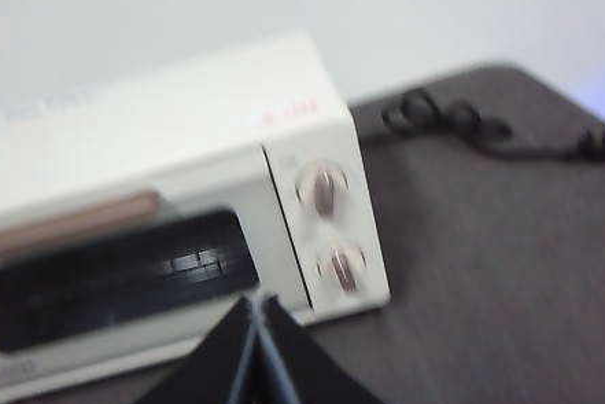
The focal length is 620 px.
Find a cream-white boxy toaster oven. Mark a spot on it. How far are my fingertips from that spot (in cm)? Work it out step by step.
Where the fingertips would meet: at (261, 309), depth ≈ 13.4 cm
Cream-white boxy toaster oven: at (76, 237), depth ≈ 42.2 cm
Forward = object depth - fingertip depth = 42.2 - 13.4 = 28.8 cm
Right of the fingertips ≈ -12.6 cm
Down from the fingertips ≈ 0.6 cm
Straight-line distance = sqrt(forward^2 + right^2 + down^2) = sqrt(28.8^2 + (-12.6)^2 + 0.6^2) = 31.4 cm
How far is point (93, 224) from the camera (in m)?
0.417
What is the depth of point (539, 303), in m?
0.509
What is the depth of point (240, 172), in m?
0.435
